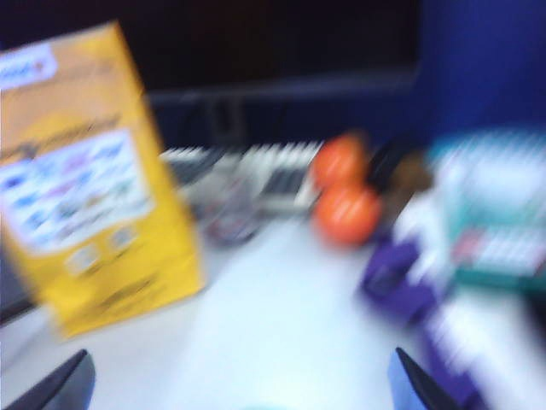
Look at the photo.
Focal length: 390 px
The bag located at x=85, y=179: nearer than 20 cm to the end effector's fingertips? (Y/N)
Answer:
N.
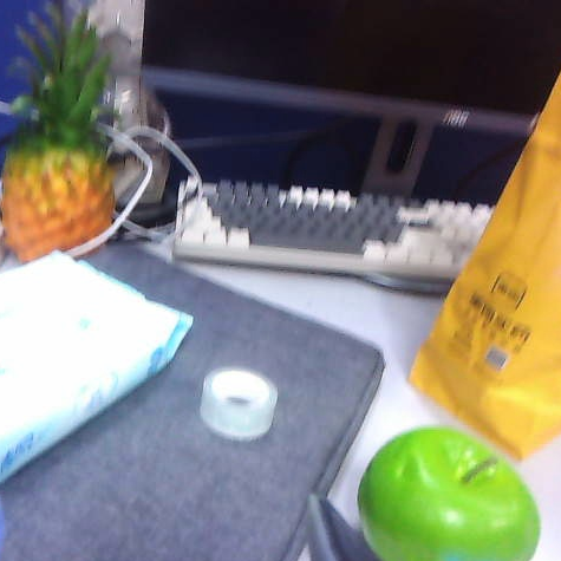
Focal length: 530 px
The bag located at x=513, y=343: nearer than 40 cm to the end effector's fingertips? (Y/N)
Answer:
Y.
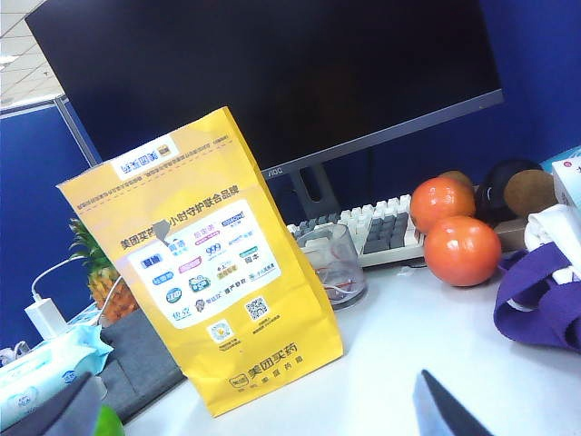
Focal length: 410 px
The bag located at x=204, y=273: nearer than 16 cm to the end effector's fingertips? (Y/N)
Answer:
N.
